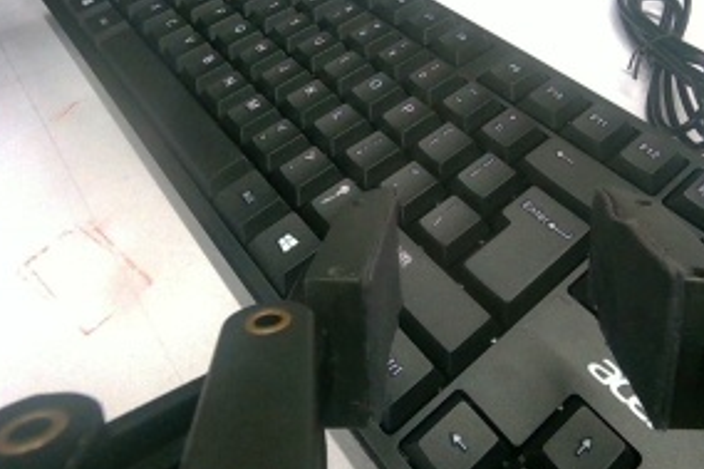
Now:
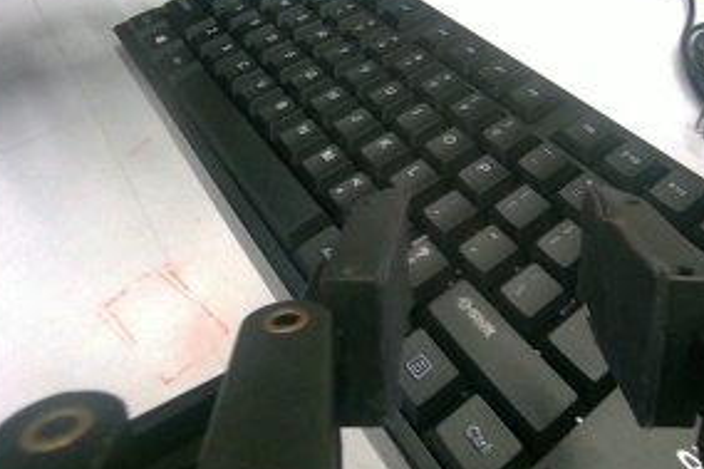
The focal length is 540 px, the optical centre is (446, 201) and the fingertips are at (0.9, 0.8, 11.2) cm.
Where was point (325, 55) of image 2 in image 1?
[257, 11]
